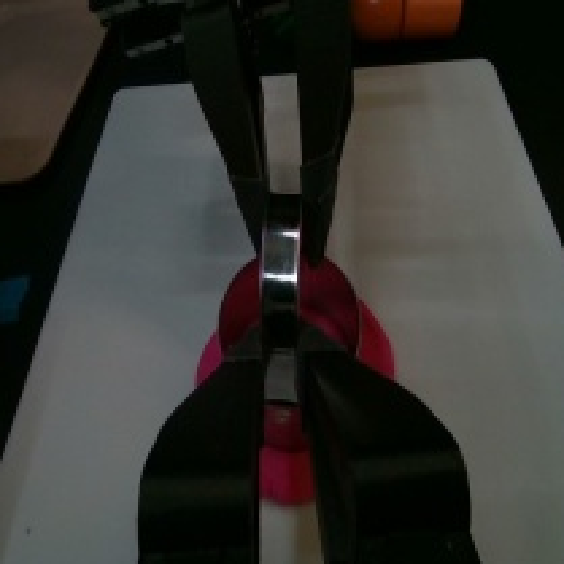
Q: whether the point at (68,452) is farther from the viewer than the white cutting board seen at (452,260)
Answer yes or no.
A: No.
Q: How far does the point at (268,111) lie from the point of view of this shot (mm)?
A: ~287 millimetres.
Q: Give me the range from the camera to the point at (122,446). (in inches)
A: ~7.4 inches.
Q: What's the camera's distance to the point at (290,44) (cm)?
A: ~32.4 centimetres.
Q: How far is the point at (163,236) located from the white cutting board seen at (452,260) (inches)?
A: ~6.3 inches.
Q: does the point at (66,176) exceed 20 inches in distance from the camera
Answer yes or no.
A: No.
